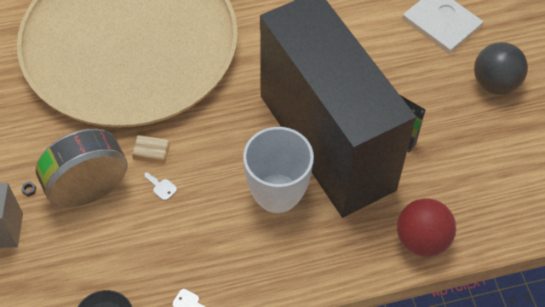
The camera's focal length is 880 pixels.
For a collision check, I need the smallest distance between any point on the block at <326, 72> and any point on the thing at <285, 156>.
1 cm.

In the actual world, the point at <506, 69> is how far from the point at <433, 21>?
12 cm.

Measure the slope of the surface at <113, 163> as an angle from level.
90 deg.

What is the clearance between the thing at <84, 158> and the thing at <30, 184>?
2 cm.

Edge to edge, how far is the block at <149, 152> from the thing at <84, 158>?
2 cm.

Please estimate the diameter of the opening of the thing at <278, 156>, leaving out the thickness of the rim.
6 cm.

